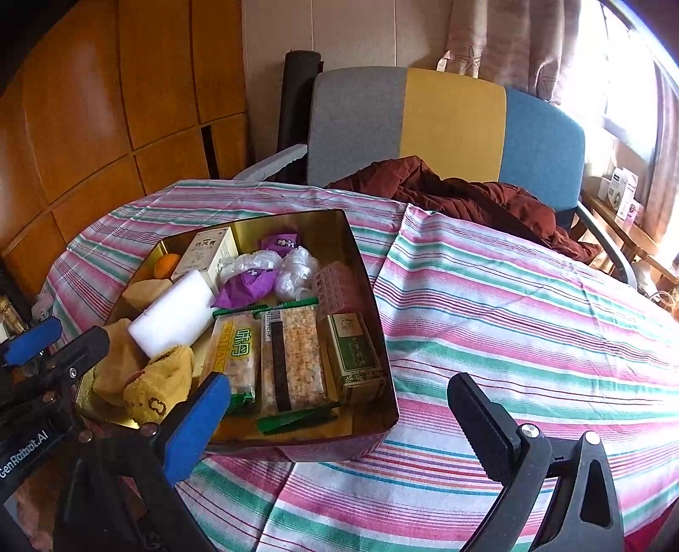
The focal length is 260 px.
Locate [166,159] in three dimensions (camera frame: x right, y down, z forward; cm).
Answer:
(-70.3, -56.8, 78.9)

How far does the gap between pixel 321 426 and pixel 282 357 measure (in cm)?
6.2

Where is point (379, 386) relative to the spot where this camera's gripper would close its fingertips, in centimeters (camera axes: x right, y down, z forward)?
(2.8, 2.7, 4.8)

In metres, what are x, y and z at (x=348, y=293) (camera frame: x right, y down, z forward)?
(0.009, -0.003, 0.236)

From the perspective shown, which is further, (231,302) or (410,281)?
(410,281)

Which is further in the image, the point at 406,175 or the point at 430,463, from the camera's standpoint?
the point at 406,175

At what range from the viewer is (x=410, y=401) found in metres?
0.196

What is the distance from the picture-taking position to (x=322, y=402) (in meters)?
0.173

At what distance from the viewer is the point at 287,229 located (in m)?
0.340

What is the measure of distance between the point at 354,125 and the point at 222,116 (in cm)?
70.4

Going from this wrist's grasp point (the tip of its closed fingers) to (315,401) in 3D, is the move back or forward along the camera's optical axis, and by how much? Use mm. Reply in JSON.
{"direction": "forward", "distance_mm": 43}

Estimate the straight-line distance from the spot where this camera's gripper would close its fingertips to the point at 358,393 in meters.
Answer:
0.059

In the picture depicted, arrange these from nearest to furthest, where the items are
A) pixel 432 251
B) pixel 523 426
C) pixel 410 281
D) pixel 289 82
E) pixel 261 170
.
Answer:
pixel 523 426
pixel 410 281
pixel 432 251
pixel 261 170
pixel 289 82

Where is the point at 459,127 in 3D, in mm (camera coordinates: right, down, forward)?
(426, -599, 702)

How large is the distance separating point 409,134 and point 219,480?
1.026 m

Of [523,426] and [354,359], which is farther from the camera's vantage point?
[354,359]

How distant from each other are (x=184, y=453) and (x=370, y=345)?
154 millimetres

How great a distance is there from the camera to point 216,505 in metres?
0.130

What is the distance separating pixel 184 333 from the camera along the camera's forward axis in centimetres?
21.8

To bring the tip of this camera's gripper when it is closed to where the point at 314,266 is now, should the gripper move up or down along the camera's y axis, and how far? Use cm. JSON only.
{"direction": "up", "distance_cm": 7.1}

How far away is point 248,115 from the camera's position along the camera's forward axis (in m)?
1.137

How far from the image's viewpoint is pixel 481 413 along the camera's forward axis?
7.5 cm

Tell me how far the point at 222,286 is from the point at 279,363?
0.431 ft

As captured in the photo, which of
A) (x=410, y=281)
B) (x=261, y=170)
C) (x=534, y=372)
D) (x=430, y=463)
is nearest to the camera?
(x=430, y=463)

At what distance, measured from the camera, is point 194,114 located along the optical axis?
32.30 inches

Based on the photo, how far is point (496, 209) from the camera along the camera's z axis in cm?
46.5

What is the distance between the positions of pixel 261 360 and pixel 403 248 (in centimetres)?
25.2
